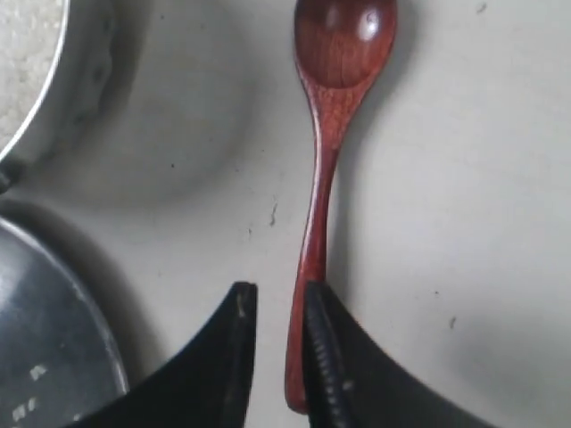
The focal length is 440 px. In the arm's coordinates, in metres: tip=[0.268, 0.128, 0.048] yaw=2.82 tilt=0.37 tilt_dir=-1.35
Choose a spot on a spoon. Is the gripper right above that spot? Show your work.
Spoon: pixel (343, 36)
Spot straight below the gripper: (305, 273)
Error right in the image ≈ 0.012 m
Error up in the image ≈ 0.090 m
Image right, in the arm's axes = (cos(yaw), sin(yaw)) = (cos(2.82), sin(2.82)) = (-0.949, 0.316)
Image up, in the arm's axes = (-sin(yaw), cos(yaw)) = (-0.316, -0.949)
Move = error right × image right + error up × image up = 0.012 × (-0.949, 0.316) + 0.090 × (-0.316, -0.949) = (-0.040, -0.082) m
Target = tip + move = (0.268, 0.128) + (-0.040, -0.082) = (0.228, 0.046) m
Distance to move = √((-0.040)² + (-0.082)²) = 0.091 m
Lined up (within 0.02 m)? 0.091 ≥ 0.02, so no
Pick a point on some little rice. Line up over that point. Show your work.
Little rice: pixel (30, 22)
Spot straight below the gripper: (305, 273)
Error right in the image ≈ -0.086 m
Error up in the image ≈ 0.084 m
Image right, in the arm's axes = (cos(yaw), sin(yaw)) = (cos(2.82), sin(2.82)) = (-0.949, 0.316)
Image up, in the arm's axes = (-sin(yaw), cos(yaw)) = (-0.316, -0.949)
Move = error right × image right + error up × image up = -0.086 × (-0.949, 0.316) + 0.084 × (-0.316, -0.949) = (0.055, -0.107) m
Target = tip + move = (0.268, 0.128) + (0.055, -0.107) = (0.323, 0.021) m
Distance to move = √(0.055² + (-0.107)²) = 0.120 m
Lined up before moving (within 0.02 m)? 0.120 ≥ 0.02, so no
